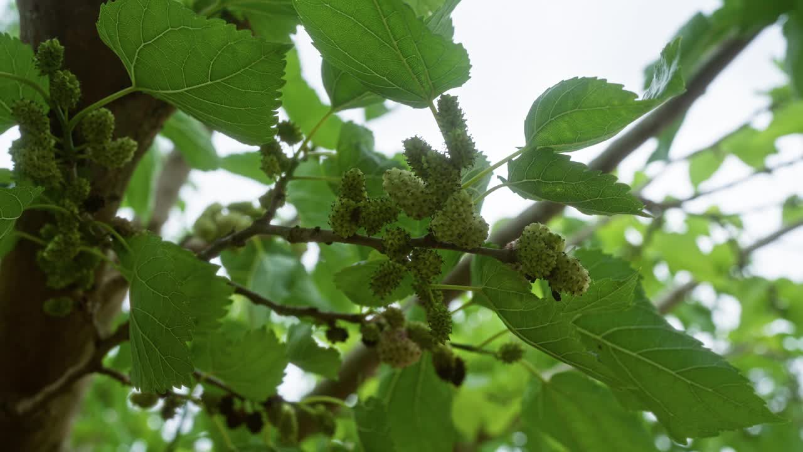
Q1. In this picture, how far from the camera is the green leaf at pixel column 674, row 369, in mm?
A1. 294

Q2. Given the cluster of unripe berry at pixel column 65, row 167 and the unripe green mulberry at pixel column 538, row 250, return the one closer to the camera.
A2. unripe green mulberry

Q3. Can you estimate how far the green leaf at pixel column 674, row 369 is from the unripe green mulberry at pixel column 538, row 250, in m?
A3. 0.092

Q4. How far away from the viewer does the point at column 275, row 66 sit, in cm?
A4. 25.0

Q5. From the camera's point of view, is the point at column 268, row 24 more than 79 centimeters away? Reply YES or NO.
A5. NO.

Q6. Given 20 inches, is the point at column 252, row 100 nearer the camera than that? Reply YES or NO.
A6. YES.

